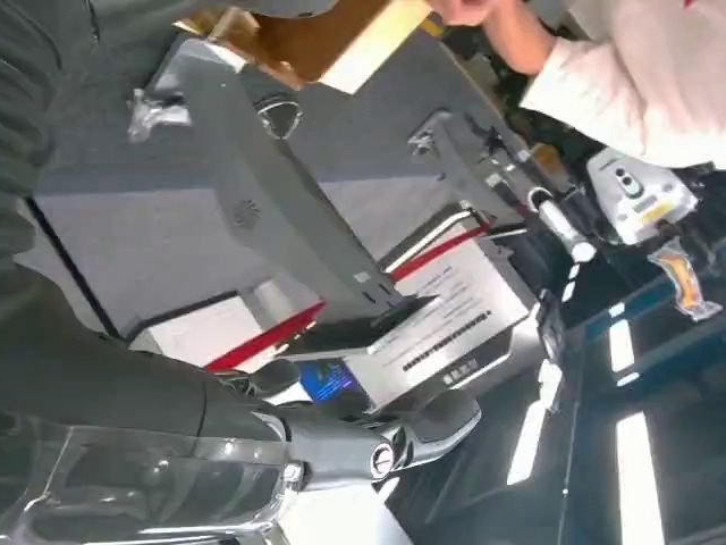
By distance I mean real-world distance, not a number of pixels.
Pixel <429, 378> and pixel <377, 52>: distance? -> ~8.9m
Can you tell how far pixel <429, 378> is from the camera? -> ~9.2m
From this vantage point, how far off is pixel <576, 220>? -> ~2.0m
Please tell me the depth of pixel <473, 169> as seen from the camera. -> ~3.5m
